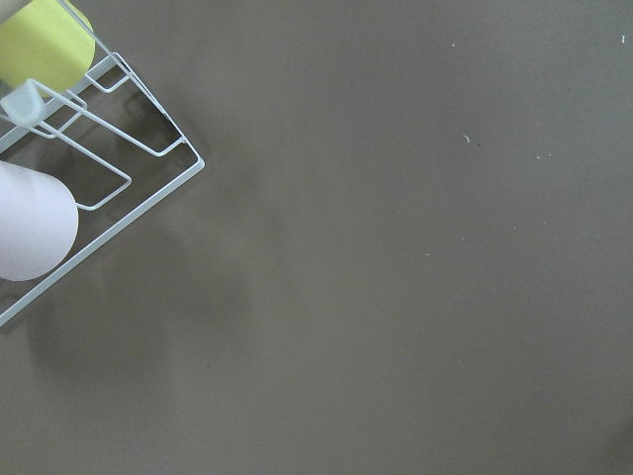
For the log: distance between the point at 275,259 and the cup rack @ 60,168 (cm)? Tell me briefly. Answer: The cup rack @ 60,168 lies at a distance from the point at 275,259 of about 21.0 cm.
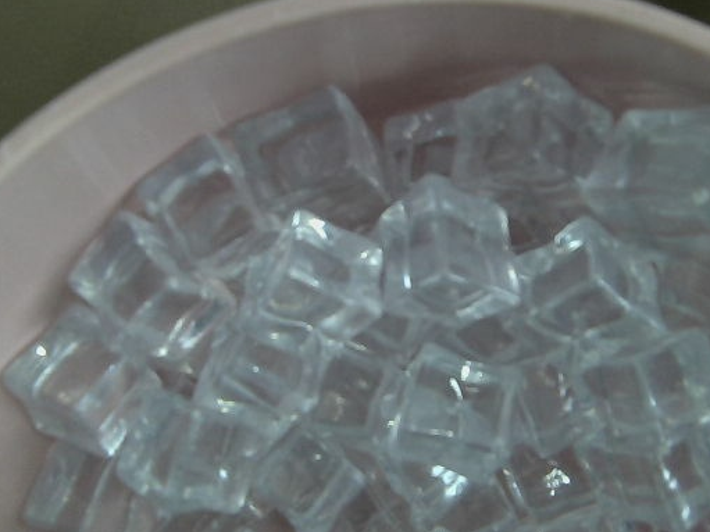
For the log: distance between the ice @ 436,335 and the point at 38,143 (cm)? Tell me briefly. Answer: The point at 38,143 lies at a distance from the ice @ 436,335 of about 10.1 cm.
